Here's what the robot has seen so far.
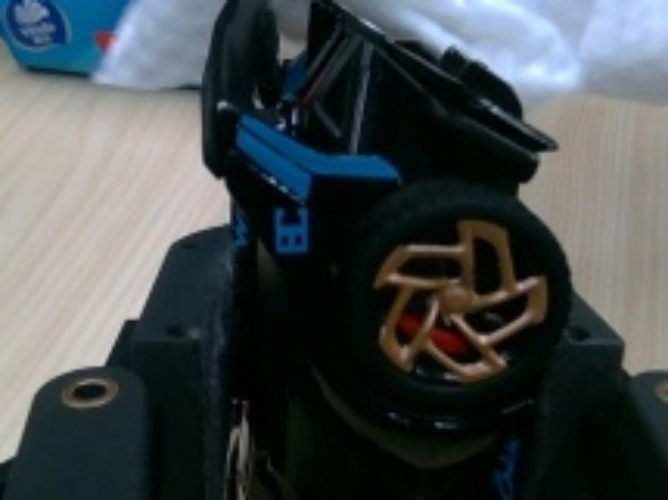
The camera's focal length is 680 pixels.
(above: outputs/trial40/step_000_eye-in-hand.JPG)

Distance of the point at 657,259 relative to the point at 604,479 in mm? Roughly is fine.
183
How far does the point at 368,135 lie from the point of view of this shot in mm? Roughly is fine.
79
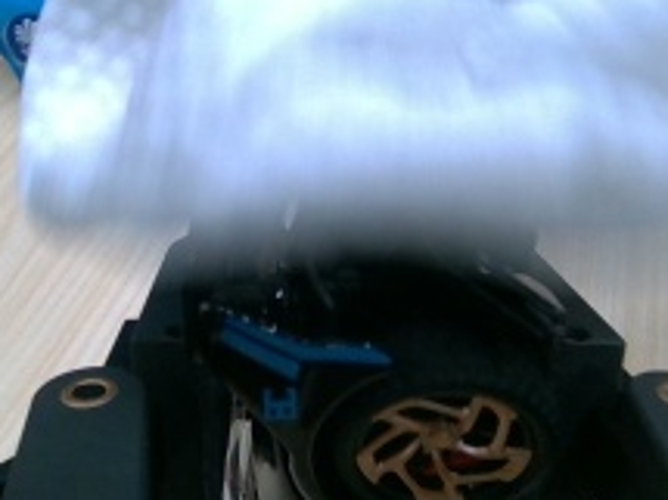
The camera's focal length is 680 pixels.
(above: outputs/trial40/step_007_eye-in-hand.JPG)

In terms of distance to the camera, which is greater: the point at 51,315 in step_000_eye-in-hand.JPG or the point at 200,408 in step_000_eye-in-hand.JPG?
point at 51,315 in step_000_eye-in-hand.JPG
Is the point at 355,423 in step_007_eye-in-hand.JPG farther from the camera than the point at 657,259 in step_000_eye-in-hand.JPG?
No
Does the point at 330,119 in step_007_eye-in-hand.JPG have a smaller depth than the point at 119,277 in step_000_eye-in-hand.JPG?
Yes
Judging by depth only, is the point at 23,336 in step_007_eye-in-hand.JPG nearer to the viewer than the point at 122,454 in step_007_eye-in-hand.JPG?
No
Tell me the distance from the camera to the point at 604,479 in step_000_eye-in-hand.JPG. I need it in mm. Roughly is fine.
77
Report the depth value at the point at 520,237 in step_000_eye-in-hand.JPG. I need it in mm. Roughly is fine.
73
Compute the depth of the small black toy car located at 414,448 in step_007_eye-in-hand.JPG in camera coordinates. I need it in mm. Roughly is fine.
75
